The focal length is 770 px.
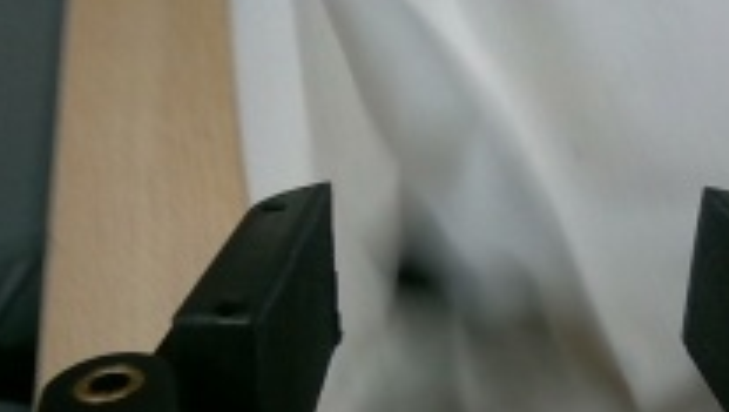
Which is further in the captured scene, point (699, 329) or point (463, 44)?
point (463, 44)

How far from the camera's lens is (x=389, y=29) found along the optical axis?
183 mm

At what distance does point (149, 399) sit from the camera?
0.068 m

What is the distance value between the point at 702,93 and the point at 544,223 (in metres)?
0.050

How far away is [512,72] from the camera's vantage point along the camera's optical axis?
0.173m

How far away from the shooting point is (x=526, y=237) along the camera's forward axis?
153 millimetres

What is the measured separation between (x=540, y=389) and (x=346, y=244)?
48mm

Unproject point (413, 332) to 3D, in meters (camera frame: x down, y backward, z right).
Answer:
(0.024, -0.146, 0.010)

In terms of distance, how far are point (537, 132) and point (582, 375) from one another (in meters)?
0.054

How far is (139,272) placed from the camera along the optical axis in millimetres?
162

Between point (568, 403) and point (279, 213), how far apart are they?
7.0cm

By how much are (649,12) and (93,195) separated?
135mm

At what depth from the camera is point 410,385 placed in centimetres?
14.0

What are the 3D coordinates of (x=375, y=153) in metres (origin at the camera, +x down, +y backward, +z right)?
(-0.011, -0.166, 0.003)

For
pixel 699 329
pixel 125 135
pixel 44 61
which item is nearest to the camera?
pixel 699 329

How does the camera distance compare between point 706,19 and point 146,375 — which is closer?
point 146,375

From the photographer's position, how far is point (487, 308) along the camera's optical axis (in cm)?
14.6

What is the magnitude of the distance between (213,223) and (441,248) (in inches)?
1.93

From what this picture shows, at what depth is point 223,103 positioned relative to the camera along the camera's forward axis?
182 mm

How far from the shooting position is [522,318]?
144 millimetres

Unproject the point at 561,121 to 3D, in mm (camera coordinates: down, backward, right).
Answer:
(-19, -165, 44)

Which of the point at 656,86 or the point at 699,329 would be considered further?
the point at 656,86

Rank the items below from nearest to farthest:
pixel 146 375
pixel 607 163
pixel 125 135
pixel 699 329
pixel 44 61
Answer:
pixel 146 375, pixel 699 329, pixel 607 163, pixel 125 135, pixel 44 61
